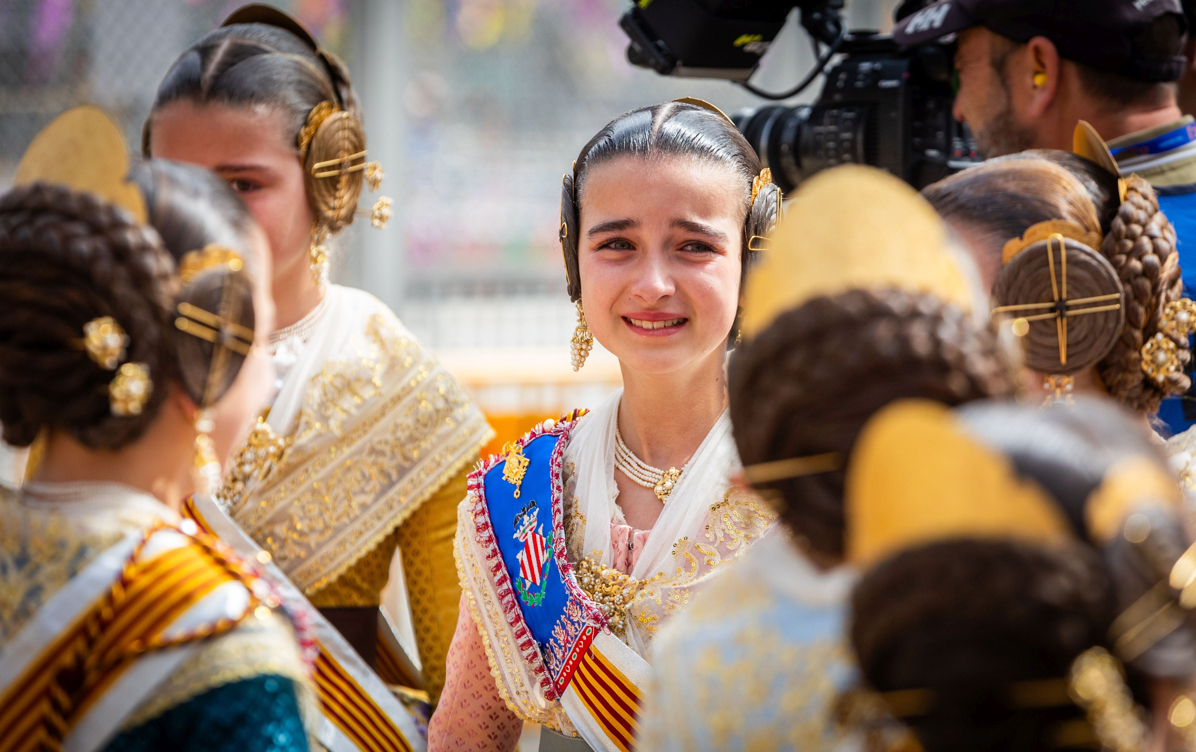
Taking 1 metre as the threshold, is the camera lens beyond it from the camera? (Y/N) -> Y.
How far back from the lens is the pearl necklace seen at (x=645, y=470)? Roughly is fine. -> Approx. 1.4 metres.
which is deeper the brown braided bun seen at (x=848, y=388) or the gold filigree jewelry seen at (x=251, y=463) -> The gold filigree jewelry.
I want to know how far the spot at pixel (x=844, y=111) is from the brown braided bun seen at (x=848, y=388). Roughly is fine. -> Approx. 1.0 metres.
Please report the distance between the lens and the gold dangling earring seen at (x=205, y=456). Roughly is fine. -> Approx. 1.1 metres.
